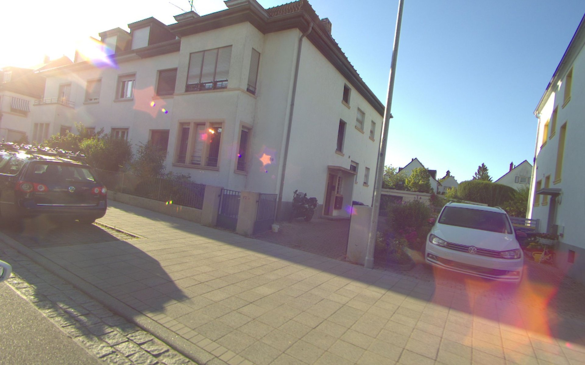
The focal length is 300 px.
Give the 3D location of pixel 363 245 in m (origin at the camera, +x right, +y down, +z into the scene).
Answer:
(1.50, 1.13, 6.44)

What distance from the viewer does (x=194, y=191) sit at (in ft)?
32.8

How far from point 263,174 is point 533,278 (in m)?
8.84

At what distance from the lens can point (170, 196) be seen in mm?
10143

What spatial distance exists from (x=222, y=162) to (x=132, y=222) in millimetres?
4250

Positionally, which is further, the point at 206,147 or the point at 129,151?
the point at 129,151

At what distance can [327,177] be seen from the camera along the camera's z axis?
49.0 feet

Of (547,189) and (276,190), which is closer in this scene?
(276,190)

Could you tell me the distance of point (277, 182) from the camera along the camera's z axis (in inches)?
450

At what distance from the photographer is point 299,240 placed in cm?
857

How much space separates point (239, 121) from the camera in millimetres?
11497

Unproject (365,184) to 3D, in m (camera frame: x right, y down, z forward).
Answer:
(4.78, -0.41, 20.00)

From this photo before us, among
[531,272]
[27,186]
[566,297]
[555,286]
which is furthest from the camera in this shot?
[531,272]

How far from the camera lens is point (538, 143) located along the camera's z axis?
54.0 ft

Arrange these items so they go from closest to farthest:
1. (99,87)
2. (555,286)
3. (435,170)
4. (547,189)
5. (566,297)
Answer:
1. (566,297)
2. (555,286)
3. (547,189)
4. (99,87)
5. (435,170)

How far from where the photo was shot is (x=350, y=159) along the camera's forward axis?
1731cm

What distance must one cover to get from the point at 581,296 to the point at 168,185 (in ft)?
37.5

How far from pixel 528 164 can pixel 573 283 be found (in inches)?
2232

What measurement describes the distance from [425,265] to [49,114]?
2447 cm

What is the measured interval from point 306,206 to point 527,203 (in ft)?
49.8

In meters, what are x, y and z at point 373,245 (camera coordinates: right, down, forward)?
(1.65, 1.10, 6.21)

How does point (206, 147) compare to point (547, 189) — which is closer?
point (206, 147)

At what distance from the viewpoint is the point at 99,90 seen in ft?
63.2
